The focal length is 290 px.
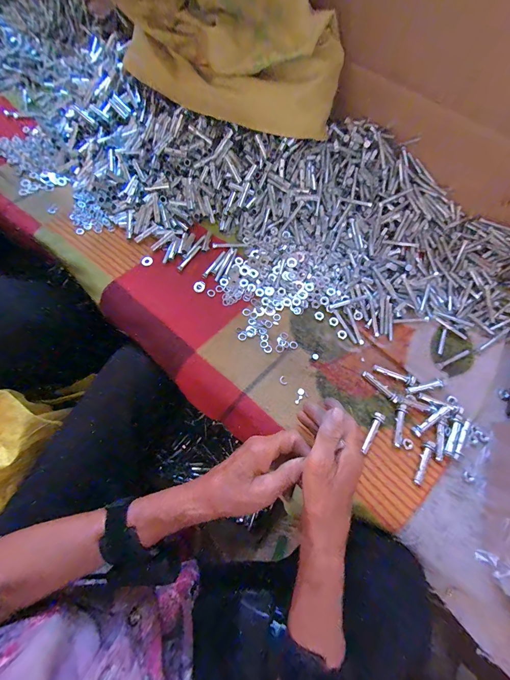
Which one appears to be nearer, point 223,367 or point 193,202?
point 223,367

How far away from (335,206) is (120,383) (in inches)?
18.02

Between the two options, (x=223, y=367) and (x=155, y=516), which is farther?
(x=223, y=367)

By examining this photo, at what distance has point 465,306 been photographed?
0.452m

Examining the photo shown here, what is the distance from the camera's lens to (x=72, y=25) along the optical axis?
0.624 metres

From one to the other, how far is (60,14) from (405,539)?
3.686ft

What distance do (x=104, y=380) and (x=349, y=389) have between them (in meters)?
0.374

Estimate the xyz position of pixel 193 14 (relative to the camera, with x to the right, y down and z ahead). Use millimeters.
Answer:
(-87, -458, 414)

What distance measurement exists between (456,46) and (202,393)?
2.183ft

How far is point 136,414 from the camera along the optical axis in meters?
0.500

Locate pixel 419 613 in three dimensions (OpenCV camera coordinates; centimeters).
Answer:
(30.5, 50.7, 54.6)

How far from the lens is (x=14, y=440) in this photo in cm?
39.3

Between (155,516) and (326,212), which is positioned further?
(326,212)

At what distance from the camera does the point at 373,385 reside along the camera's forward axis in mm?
410

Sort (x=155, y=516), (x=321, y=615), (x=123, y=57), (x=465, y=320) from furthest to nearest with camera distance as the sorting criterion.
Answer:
(x=123, y=57) > (x=465, y=320) > (x=155, y=516) > (x=321, y=615)

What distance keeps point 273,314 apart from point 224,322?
7.5cm

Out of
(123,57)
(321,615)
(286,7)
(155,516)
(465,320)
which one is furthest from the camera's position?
(123,57)

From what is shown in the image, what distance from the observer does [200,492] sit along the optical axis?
28.5 cm

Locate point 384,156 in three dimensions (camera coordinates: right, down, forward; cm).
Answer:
(21.4, -30.2, 48.6)

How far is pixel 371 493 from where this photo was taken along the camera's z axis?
361 millimetres

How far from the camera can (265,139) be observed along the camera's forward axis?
1.528ft

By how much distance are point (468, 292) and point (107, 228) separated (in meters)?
0.584

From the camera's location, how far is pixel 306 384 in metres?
0.407
